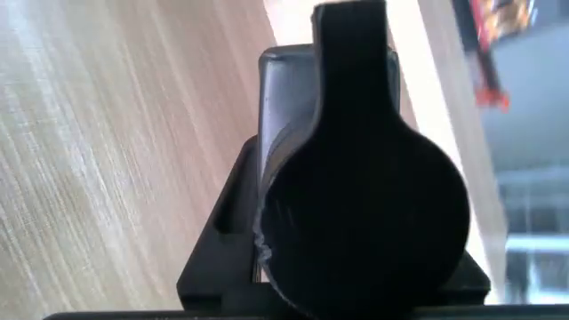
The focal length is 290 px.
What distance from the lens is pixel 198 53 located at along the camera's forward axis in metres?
0.399

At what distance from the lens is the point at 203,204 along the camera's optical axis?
1.183ft

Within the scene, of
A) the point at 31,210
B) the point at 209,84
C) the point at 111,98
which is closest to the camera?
the point at 31,210

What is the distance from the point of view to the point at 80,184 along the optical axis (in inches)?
10.58

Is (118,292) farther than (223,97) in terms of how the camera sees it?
No

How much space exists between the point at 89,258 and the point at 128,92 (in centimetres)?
17.2

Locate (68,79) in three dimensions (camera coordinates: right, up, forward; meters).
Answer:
(-0.207, 0.076, 0.275)

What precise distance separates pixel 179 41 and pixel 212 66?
54 millimetres

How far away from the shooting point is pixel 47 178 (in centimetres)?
25.1

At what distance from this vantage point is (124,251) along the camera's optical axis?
28.8 cm

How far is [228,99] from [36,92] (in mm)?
223

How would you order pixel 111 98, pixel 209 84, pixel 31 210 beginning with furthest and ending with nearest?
pixel 209 84
pixel 111 98
pixel 31 210

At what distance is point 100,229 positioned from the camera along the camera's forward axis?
0.275 metres

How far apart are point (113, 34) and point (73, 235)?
21.2cm

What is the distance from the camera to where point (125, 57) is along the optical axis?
0.320 metres

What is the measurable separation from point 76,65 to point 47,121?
0.064 meters

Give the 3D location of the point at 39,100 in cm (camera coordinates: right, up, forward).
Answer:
(-21.7, 5.2, 25.5)

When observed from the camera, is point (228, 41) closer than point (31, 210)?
No

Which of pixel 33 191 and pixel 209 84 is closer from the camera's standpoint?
pixel 33 191

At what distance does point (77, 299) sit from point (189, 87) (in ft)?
0.843

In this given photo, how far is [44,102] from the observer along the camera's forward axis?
0.848 ft

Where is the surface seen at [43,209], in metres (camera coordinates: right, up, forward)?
(-0.206, -0.043, 0.246)

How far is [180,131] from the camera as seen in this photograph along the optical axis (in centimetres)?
35.7
